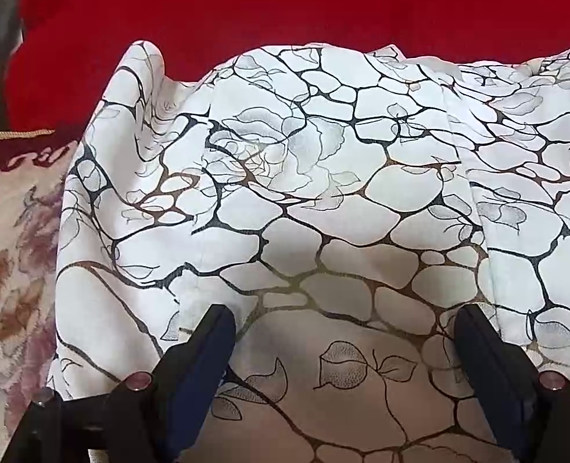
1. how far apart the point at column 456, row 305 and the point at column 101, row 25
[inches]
My estimate is 20.0 in.
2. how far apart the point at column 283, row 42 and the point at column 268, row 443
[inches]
My estimate is 13.9 in.
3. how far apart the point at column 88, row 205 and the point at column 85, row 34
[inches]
My estimate is 15.8 in.
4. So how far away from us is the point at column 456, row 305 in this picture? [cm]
Approximately 10.6 cm.
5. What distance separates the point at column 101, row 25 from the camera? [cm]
Roughly 37.6 cm.
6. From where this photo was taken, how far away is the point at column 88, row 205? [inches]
Estimated at 5.7 in.
